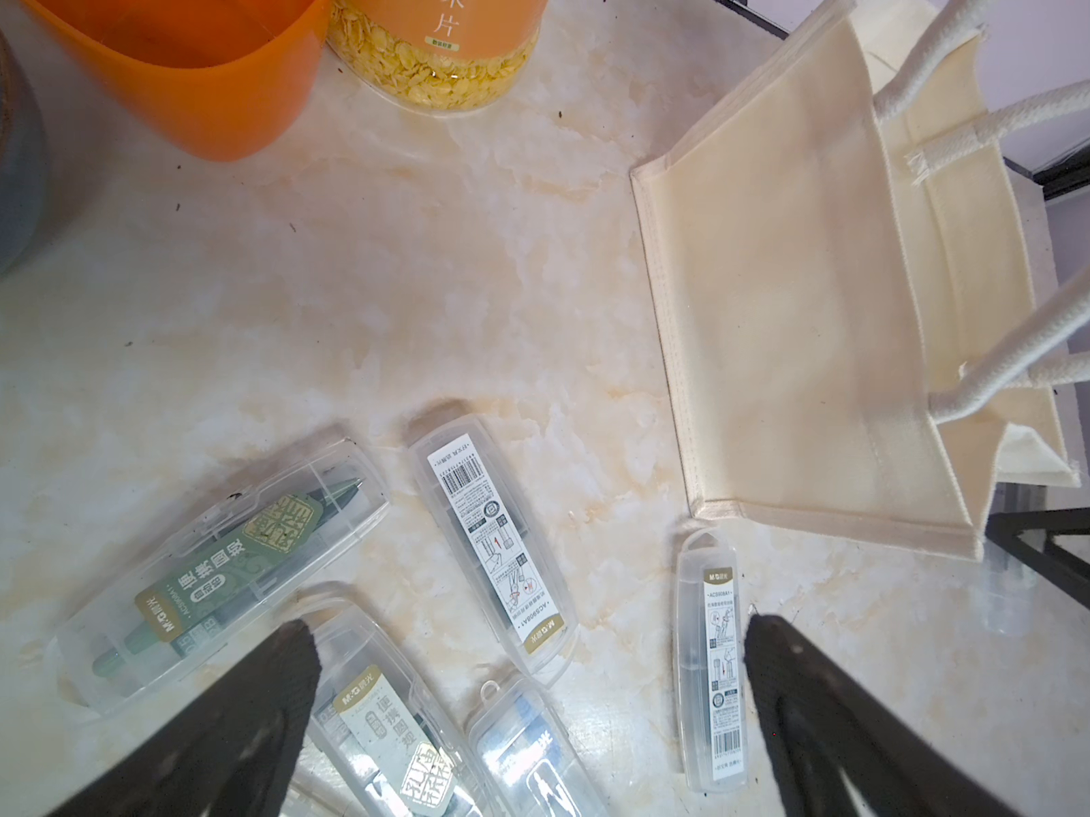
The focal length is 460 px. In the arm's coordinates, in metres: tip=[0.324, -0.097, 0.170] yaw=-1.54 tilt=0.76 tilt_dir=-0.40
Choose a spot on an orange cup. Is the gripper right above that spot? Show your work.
Orange cup: at (232, 77)
Spot straight below the gripper: (412, 557)
Error right in the picture: about -0.088 m
Error up in the picture: about 0.177 m
Picture right, in the arm's axes = (cos(yaw), sin(yaw)) = (cos(-1.54), sin(-1.54)) = (0.031, -1.000)
Picture up, in the arm's axes = (-sin(yaw), cos(yaw)) = (1.000, 0.031)
Move = error right * picture right + error up * picture up = -0.088 * (0.031, -1.000) + 0.177 * (1.000, 0.031) = (0.174, 0.093) m
Goal = tip + move = (0.324, -0.097) + (0.174, 0.093) = (0.498, -0.004) m
Length of the move = sqrt(0.174^2 + 0.093^2) = 0.197 m
Lined up (within 0.02 m)? 0.197 >= 0.02, so no
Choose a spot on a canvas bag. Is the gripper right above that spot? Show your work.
Canvas bag: at (855, 333)
Spot straight below the gripper: (412, 557)
Error right in the picture: about 0.171 m
Error up in the picture: about 0.096 m
Picture right, in the arm's axes = (cos(yaw), sin(yaw)) = (cos(-1.54), sin(-1.54)) = (0.031, -1.000)
Picture up, in the arm's axes = (-sin(yaw), cos(yaw)) = (1.000, 0.031)
Move = error right * picture right + error up * picture up = 0.171 * (0.031, -1.000) + 0.096 * (1.000, 0.031) = (0.101, -0.168) m
Goal = tip + move = (0.324, -0.097) + (0.101, -0.168) = (0.425, -0.265) m
Length of the move = sqrt(0.101^2 + (-0.168)^2) = 0.196 m
Lined up (within 0.02 m)? 0.196 >= 0.02, so no
